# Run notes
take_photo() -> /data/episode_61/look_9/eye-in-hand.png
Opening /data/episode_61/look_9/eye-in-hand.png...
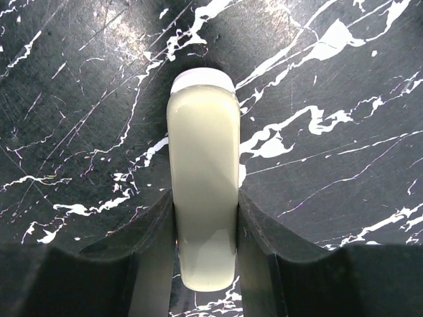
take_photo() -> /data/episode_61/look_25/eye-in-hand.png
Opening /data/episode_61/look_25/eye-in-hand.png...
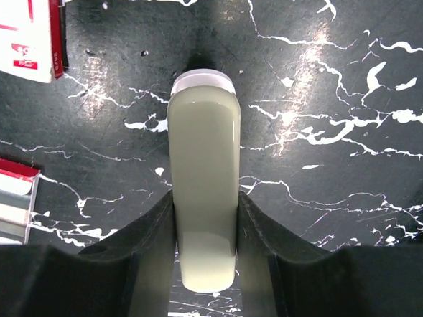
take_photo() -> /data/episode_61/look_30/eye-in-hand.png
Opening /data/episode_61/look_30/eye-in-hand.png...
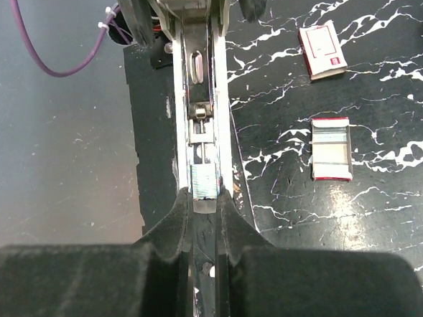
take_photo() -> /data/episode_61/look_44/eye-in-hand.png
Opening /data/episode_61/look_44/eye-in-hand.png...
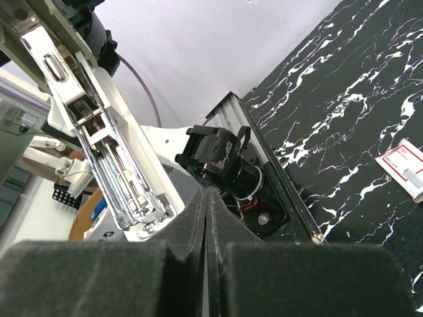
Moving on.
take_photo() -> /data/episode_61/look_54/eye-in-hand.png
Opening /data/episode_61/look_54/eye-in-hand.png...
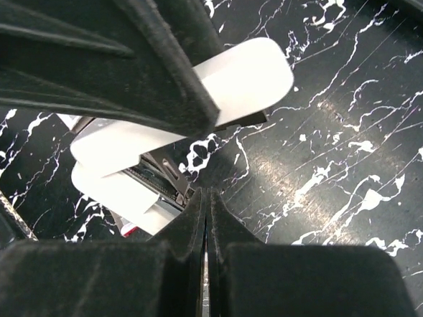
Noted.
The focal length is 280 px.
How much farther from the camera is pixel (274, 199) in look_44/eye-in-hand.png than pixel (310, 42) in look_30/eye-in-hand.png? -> 3.6 inches.
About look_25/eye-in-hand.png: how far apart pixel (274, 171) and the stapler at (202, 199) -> 3.0 inches.
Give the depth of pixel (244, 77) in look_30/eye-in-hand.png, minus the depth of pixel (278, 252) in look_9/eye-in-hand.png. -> 11.6 inches.
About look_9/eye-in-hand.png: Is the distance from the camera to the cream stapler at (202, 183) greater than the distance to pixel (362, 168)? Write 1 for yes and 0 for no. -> 0
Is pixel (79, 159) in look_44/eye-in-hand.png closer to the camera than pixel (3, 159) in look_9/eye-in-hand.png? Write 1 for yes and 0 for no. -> 0
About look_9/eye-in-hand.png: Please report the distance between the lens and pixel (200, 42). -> 5.0 inches.
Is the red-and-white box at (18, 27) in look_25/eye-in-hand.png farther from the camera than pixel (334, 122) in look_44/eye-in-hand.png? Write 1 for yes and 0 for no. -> 0
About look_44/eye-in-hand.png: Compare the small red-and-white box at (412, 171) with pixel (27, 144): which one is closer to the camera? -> The small red-and-white box at (412, 171).
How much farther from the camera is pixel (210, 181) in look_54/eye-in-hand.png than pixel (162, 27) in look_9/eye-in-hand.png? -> 5.8 inches.
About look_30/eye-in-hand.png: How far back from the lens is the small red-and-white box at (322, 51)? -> 13.1 inches.
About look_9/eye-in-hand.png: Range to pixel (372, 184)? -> 7.3 inches.
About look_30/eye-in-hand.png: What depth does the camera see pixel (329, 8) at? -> 14.0 inches.
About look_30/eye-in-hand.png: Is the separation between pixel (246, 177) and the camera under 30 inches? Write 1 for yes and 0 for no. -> 1
